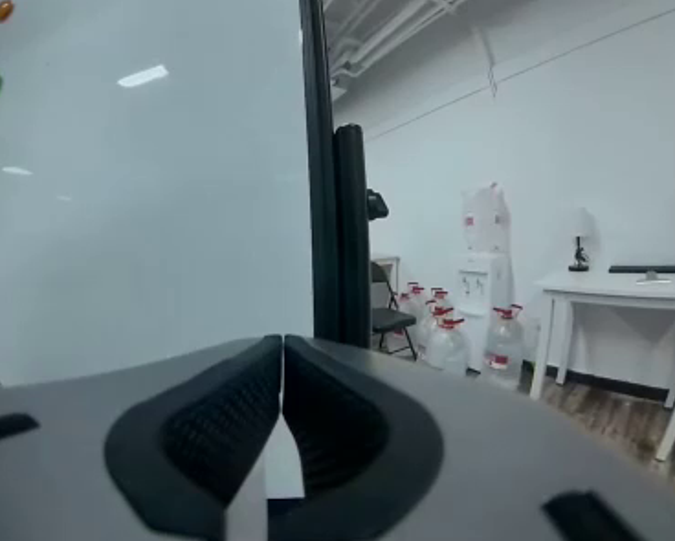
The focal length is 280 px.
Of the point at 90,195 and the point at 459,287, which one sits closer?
the point at 90,195

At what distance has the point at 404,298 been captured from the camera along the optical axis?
2475mm

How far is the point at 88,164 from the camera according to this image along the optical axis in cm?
15.2

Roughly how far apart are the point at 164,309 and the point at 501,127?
254.0 cm

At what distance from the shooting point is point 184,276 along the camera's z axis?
0.603 ft

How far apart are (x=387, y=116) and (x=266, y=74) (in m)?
3.260

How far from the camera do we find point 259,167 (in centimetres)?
18.5

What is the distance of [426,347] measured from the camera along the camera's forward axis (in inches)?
72.68

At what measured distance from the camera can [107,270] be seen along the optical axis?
0.169m

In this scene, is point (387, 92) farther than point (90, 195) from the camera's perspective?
Yes

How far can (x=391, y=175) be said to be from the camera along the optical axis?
3.015 m

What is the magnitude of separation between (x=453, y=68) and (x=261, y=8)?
2812 mm

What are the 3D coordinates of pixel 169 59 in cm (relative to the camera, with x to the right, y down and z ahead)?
(-13.2, -16.6, 15.4)

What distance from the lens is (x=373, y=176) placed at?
10.694 ft

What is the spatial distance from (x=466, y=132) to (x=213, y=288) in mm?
2642

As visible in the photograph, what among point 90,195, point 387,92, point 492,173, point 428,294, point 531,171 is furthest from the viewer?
point 387,92

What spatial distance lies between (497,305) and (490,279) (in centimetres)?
20.2

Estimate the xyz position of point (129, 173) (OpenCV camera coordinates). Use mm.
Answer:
(-155, -67, 162)

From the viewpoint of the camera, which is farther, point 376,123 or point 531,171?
point 376,123

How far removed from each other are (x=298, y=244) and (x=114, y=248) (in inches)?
5.54

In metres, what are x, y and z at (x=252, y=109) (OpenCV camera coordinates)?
(-0.062, -0.120, 0.177)

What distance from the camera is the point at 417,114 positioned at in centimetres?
259.7

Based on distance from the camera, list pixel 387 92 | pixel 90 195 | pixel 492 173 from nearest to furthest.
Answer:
pixel 90 195, pixel 492 173, pixel 387 92
